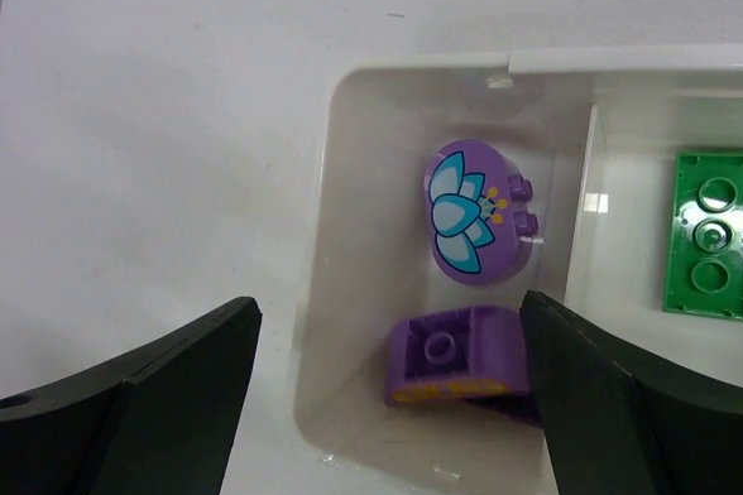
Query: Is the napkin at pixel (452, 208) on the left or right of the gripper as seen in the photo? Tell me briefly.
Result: I can't find the napkin in this picture.
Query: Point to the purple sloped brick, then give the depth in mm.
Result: (454, 357), 203 millimeters
